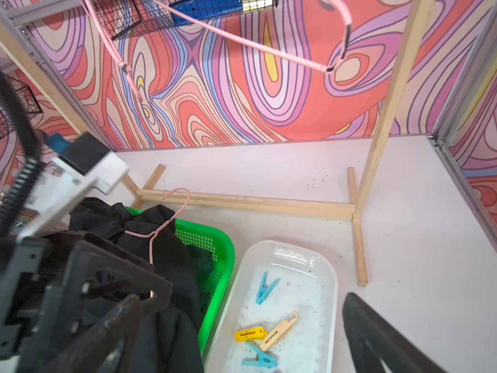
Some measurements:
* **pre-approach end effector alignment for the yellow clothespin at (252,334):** 1.3 cm to the right; 28.0 cm down
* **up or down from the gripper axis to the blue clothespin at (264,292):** down
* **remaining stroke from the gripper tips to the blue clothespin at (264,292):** 21.2 cm
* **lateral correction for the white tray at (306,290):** right
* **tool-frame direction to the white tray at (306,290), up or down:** down
